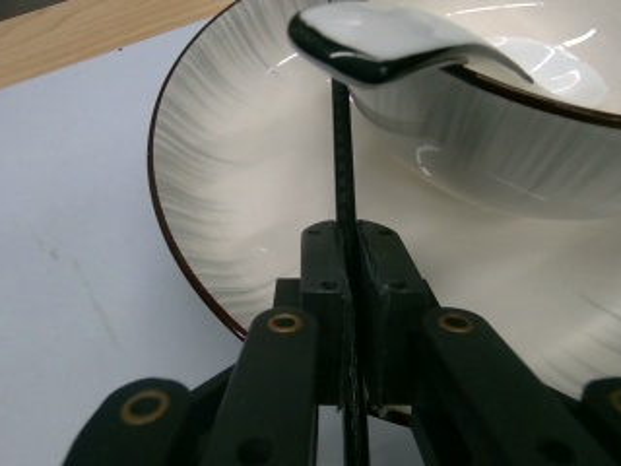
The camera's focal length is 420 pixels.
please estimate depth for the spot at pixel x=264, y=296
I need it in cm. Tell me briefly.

Approximately 11.2 centimeters.

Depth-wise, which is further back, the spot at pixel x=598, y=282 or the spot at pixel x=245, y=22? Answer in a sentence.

It would be the spot at pixel x=245, y=22.

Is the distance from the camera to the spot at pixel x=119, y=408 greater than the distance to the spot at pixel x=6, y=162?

Nope.

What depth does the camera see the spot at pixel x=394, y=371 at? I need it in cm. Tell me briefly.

Roughly 7.4 centimeters.

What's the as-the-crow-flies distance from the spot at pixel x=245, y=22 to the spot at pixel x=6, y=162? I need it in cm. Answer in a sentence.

It's about 10.9 centimeters.

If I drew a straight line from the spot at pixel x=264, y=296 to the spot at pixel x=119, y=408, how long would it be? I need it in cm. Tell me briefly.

approx 6.0 centimeters

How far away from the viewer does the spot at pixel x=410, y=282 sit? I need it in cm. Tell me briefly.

Estimated at 7.5 centimeters.

